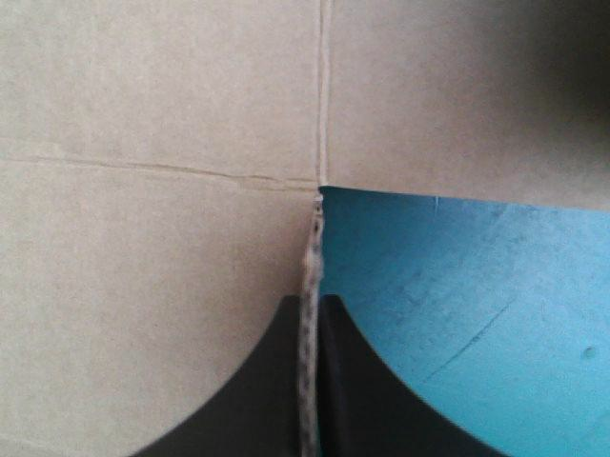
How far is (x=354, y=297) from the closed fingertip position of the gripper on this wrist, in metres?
0.051

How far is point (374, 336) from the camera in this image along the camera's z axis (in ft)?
0.568

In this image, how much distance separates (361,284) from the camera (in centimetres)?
16.9

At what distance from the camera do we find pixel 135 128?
0.166 metres

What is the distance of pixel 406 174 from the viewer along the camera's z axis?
0.519ft

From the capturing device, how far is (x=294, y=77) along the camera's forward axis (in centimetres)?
15.6

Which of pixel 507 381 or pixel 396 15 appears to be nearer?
pixel 396 15

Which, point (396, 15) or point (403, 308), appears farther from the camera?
point (403, 308)

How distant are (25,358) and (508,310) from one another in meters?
0.181

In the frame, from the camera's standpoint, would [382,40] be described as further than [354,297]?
No

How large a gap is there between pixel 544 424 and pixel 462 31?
0.457ft

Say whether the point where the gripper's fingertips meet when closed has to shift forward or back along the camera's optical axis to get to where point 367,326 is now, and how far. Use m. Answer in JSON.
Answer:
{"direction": "forward", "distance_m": 0.050}

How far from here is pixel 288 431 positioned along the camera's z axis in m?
0.065

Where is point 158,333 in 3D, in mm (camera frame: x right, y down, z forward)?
(-55, 48, 179)

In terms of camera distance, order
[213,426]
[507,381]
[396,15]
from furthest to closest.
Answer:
[507,381] → [396,15] → [213,426]

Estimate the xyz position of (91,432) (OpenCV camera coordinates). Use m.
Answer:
(-0.083, 0.089, 0.186)

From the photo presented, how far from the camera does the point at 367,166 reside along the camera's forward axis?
0.522ft

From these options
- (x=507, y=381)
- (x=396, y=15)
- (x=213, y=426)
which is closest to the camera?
(x=213, y=426)

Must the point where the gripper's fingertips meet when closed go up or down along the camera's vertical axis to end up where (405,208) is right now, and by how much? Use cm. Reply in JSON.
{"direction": "up", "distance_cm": 3.1}

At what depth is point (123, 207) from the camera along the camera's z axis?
0.173 metres

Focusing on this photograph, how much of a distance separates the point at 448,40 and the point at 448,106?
0.020 m

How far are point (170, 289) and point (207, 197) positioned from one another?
38mm

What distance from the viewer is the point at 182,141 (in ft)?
0.542

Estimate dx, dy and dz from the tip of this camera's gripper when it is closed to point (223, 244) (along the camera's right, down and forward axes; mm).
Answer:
(-31, -18, 48)

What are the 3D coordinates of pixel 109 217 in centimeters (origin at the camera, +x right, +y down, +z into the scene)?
(-7.2, 0.4, 17.4)

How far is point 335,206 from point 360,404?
0.097 meters

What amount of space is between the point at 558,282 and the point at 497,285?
0.019 metres
